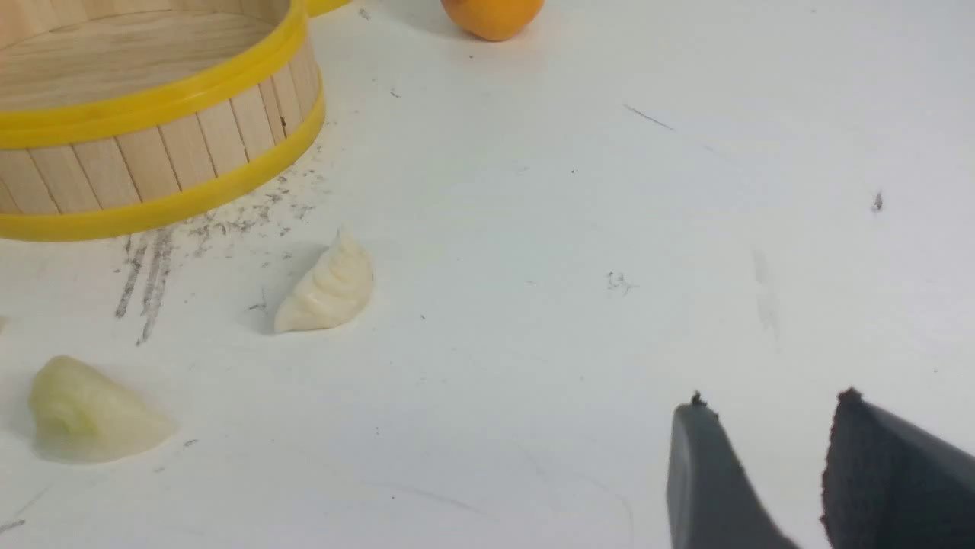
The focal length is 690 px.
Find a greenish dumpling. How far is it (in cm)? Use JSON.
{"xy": [87, 415], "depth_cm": 24.7}
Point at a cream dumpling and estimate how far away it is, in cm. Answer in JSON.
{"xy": [328, 290], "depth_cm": 29.6}
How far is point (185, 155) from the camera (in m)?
0.337
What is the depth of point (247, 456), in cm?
25.2
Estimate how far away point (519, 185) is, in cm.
37.1
